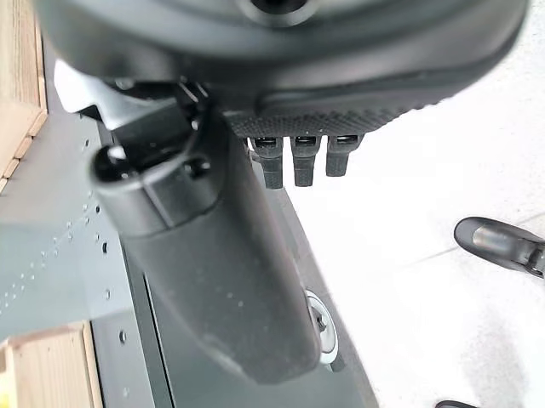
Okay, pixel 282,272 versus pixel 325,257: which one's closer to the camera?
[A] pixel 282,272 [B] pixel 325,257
[A] pixel 282,272
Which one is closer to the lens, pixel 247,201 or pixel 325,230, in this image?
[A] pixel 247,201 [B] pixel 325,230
[A] pixel 247,201
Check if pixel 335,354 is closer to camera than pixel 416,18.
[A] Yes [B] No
[B] No
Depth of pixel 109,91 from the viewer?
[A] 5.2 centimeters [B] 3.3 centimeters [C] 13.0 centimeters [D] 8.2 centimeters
[A] 5.2 centimeters
